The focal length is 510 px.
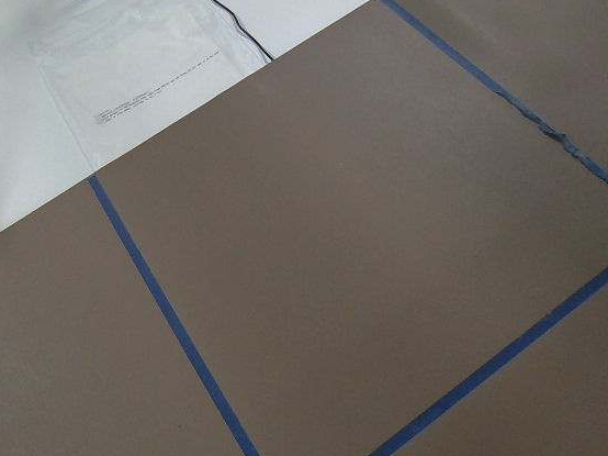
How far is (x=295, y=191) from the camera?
1.694 ft

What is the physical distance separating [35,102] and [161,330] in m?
0.492

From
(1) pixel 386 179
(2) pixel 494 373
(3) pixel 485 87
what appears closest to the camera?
(2) pixel 494 373

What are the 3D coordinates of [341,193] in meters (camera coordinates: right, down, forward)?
(0.038, -0.034, 0.508)

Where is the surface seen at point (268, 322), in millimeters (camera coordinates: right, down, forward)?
(-32, 85, 461)

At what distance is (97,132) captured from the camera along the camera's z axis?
28.48 inches

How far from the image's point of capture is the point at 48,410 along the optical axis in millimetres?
453

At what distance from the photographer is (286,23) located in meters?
0.767

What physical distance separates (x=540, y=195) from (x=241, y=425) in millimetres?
340

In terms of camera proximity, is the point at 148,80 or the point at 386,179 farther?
the point at 148,80

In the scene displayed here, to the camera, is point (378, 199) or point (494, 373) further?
point (378, 199)

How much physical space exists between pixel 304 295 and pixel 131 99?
0.447 metres

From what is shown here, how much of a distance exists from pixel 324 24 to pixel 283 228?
1.302ft

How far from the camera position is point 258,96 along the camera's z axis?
577 mm

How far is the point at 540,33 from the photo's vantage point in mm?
562

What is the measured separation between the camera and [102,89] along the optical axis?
75.8 centimetres

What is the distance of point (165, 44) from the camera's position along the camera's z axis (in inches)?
30.75

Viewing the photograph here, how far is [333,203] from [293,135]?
0.095m

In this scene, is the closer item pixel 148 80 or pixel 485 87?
pixel 485 87

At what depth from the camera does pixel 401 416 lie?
41.1 centimetres

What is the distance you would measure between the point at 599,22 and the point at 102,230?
1.894 feet

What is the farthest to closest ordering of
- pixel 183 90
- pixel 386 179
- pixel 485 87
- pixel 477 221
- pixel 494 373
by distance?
1. pixel 183 90
2. pixel 485 87
3. pixel 386 179
4. pixel 477 221
5. pixel 494 373

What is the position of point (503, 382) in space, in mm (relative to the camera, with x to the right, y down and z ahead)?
(161, 125, 411)
